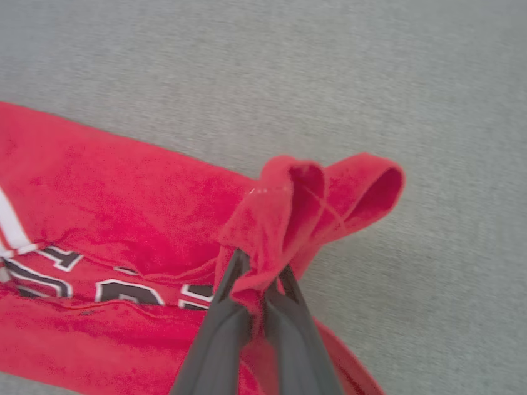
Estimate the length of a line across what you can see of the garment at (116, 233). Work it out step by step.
True span ≈ 15.5 cm
Opposite edges: (82, 392), (136, 140)
Span in the image = sqrt((136 - 82)^2 + (392 - 140)^2) = 258 px
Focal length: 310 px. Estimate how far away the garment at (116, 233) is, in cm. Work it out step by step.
Distance = focal length * true span / span in the image = 310 * 15.5 / 258 = 18.6 cm
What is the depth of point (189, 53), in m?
0.238
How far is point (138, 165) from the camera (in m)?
0.193
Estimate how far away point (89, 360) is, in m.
0.174
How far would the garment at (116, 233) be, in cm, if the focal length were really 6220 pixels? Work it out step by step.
Distance = focal length * true span / span in the image = 6220 * 15.5 / 258 = 373.7 cm
